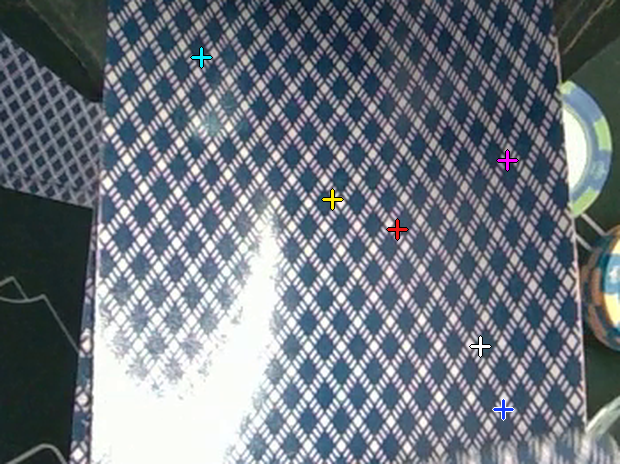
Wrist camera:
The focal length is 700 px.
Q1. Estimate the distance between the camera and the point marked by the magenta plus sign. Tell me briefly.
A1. Close to 8.1 centimeters.

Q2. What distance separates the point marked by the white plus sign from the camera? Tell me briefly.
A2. About 7.9 centimeters from the camera.

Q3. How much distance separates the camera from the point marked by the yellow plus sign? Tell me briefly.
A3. It's roughly 8.4 centimeters from the lens.

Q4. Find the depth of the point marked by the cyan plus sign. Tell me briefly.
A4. About 8.6 centimeters.

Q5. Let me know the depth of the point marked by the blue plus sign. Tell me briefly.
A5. It's roughly 7.7 centimeters from the lens.

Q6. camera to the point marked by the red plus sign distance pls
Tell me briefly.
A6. Estimated at 8.2 centimeters.

